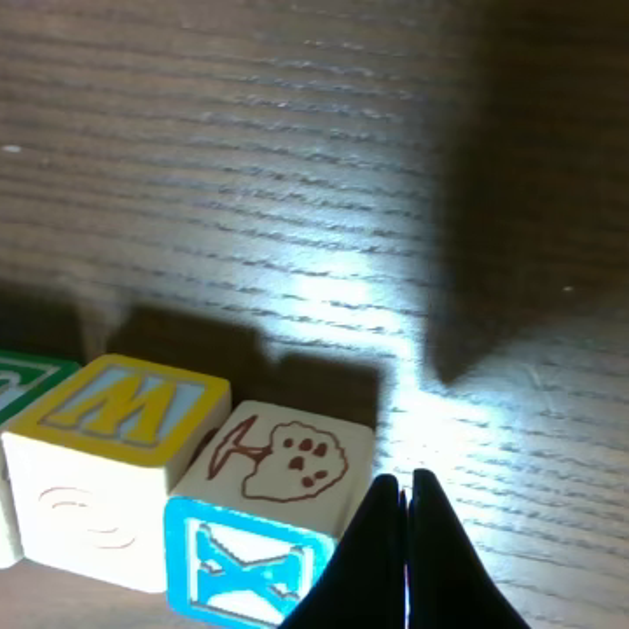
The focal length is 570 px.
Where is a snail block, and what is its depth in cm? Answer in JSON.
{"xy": [103, 442], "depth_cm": 9.7}
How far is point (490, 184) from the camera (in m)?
0.094
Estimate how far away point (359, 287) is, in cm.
10.5
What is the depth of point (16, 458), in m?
0.098
